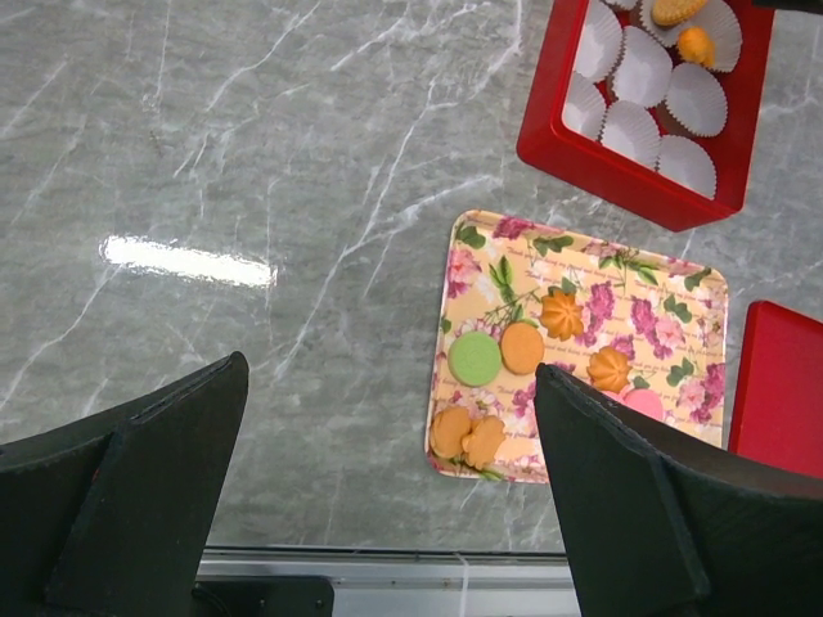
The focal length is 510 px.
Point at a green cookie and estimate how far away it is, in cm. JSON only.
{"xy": [476, 363], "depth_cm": 40.5}
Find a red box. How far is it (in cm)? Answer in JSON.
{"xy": [549, 147], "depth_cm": 41.1}
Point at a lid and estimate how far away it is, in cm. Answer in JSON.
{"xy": [778, 404], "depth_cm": 51.6}
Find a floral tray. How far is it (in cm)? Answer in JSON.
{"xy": [652, 307], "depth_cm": 47.3}
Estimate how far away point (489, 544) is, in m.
0.407
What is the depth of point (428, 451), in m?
0.386
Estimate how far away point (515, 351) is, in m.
0.415
